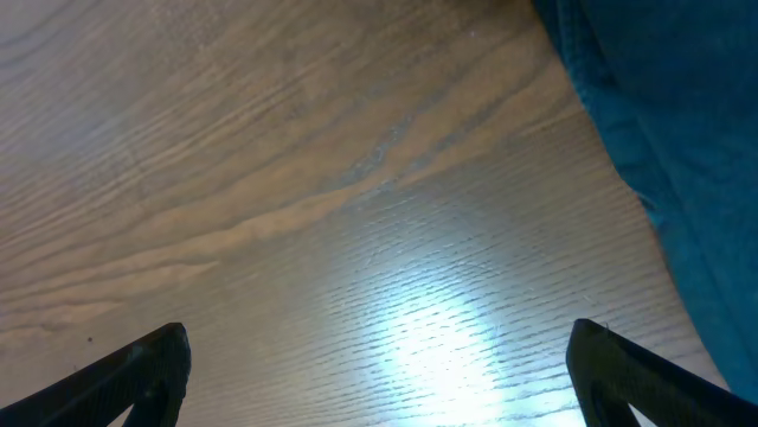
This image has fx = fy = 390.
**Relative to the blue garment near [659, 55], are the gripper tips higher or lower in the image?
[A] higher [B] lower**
[B] lower

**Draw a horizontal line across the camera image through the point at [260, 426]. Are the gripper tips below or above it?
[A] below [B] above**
[B] above

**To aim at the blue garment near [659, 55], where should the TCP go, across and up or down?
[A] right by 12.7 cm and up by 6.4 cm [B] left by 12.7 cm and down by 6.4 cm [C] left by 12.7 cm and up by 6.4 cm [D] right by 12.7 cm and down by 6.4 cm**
[A] right by 12.7 cm and up by 6.4 cm

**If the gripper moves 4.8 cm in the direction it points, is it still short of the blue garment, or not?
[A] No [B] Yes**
[B] Yes

